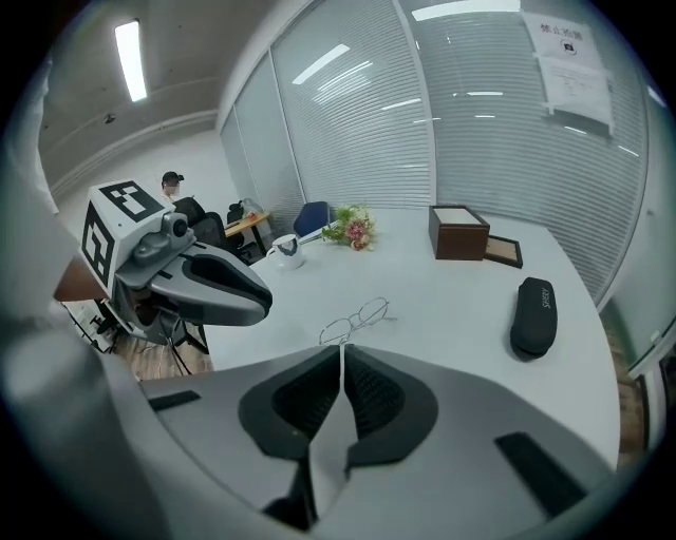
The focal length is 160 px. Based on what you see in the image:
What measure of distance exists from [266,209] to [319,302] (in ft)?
7.384

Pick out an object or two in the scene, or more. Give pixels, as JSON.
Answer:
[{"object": "glasses", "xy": [353, 321]}]

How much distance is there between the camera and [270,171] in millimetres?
1564

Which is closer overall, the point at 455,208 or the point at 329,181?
the point at 455,208

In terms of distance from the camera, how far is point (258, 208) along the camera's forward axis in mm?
2296

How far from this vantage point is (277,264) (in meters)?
0.493

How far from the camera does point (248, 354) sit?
9.68 inches

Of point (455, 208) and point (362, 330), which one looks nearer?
point (362, 330)

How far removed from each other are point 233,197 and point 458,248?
3596mm

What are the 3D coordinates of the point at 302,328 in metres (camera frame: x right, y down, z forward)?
(-0.073, 0.112, 0.283)

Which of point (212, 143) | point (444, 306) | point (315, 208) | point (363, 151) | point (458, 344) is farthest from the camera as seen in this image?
point (212, 143)

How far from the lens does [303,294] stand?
36.9 cm

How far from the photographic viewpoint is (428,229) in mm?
554

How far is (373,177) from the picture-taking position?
87.8 centimetres

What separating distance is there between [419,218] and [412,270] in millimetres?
419

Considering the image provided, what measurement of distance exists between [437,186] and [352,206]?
0.508 m

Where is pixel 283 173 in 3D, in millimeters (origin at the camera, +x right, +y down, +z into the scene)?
(-592, -972, 1435)

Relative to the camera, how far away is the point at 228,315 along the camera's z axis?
0.377ft
